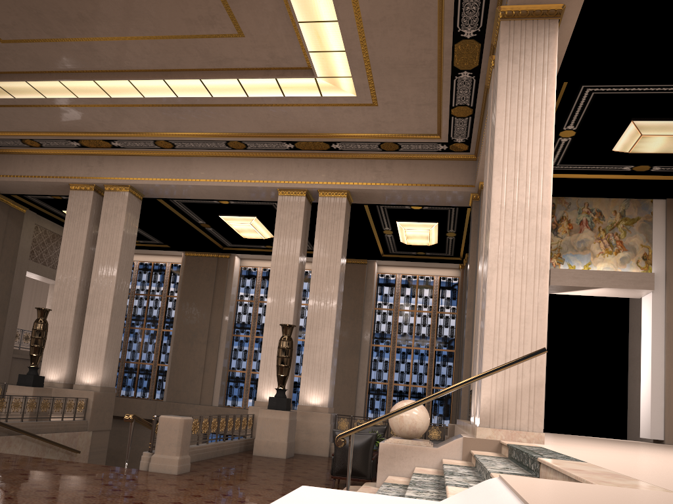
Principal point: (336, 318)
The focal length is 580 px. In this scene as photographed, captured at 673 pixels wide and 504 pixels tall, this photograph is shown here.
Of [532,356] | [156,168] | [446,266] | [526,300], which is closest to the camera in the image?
[532,356]

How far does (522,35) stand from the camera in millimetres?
7247

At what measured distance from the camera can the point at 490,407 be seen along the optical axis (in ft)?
21.7

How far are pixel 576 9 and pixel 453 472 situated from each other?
5988 millimetres

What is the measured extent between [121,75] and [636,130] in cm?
986

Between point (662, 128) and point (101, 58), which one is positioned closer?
point (662, 128)

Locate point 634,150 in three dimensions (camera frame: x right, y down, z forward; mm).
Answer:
(5505, -3103, 10695)

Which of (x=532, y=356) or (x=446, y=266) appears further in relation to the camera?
(x=446, y=266)

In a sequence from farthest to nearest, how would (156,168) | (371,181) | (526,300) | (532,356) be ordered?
(156,168), (371,181), (526,300), (532,356)

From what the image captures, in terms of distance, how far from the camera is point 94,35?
34.7ft

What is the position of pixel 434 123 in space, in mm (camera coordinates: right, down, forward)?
(2088, -4185, 12388)

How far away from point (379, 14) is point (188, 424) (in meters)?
7.00

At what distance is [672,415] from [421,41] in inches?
357

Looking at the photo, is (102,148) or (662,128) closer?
(662,128)

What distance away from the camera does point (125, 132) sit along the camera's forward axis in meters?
14.2

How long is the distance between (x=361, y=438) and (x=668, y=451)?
4.28 metres

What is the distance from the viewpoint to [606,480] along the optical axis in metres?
2.86

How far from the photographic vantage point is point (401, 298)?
68.8 feet

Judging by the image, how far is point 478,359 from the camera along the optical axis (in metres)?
7.38

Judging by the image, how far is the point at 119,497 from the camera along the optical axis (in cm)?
626

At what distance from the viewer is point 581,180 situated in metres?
12.4

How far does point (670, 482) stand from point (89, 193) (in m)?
15.4

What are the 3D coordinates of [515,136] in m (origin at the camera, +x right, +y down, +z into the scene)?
(2.19, -2.23, 7.07)
